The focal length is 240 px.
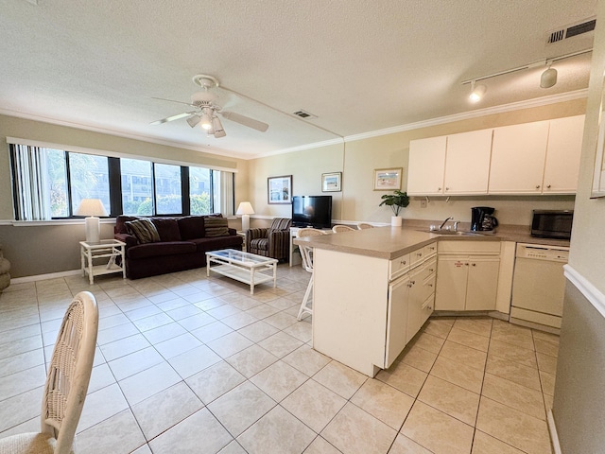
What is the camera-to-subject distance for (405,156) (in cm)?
375

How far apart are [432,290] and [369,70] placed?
2.26 meters

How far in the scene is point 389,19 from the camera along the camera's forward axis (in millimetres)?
1633

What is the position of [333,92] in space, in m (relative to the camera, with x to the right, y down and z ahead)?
(0.35, -1.52, 2.71)

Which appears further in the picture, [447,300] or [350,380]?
[447,300]

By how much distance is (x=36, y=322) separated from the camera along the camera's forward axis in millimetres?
2406

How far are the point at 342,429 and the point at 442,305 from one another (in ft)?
6.20

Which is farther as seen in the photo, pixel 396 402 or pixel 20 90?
pixel 20 90

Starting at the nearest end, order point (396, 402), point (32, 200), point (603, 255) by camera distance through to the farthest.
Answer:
point (603, 255)
point (396, 402)
point (32, 200)

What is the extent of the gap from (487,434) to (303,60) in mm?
2891

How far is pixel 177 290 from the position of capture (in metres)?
3.35

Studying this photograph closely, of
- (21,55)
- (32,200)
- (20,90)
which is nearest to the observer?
(21,55)

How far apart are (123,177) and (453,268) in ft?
18.1

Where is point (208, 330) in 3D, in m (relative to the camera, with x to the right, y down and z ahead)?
(-0.91, 1.00, 2.32)

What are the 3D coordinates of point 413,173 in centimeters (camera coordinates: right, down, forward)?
(154, -74, 333)

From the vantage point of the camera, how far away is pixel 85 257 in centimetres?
393

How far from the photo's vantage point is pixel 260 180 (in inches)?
244

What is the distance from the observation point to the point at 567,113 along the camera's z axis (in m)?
2.62

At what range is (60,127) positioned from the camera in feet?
12.5

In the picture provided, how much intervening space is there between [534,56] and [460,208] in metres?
1.75

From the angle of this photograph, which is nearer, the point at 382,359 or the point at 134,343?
the point at 382,359

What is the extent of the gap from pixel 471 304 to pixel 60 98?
17.9 feet

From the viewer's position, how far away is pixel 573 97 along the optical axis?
258 centimetres
